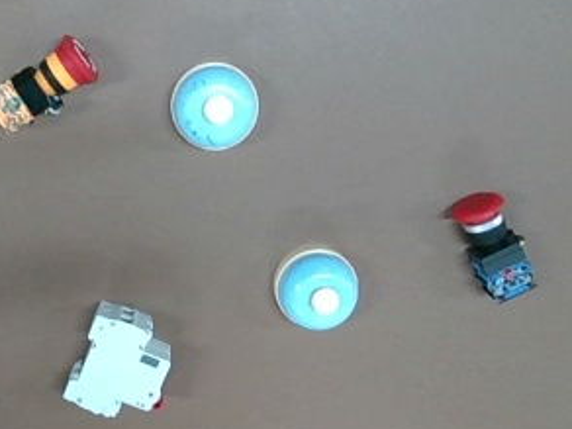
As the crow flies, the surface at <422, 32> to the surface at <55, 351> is 14.5 in.
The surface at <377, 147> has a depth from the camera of 22.9 in.
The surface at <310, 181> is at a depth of 22.8 in.
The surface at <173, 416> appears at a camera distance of 23.9 in.
